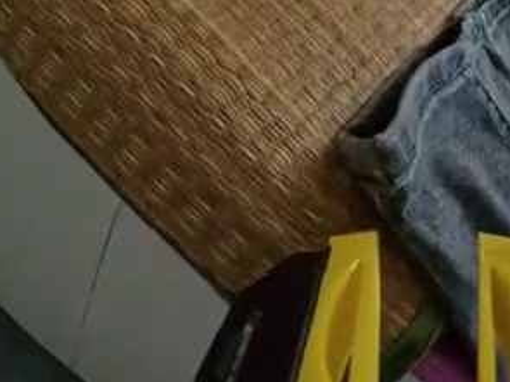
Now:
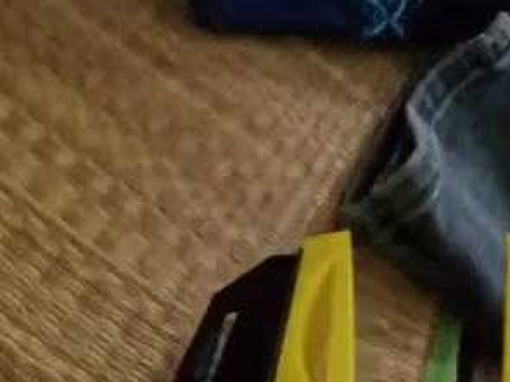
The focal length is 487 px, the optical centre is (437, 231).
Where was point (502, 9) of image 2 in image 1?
out of view
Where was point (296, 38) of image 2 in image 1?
out of view
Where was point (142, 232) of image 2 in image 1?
out of view
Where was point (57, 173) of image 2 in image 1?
out of view
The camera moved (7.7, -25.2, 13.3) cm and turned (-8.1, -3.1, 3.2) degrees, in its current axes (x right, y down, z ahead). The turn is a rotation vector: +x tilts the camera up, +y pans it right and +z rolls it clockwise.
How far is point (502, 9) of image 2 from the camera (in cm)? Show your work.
Match in image 1: out of view, so can't triangulate
Depth by eye ≈ 36.7 cm
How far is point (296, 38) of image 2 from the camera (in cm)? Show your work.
Match in image 1: out of view, so can't triangulate
Depth by eye ≈ 31.1 cm
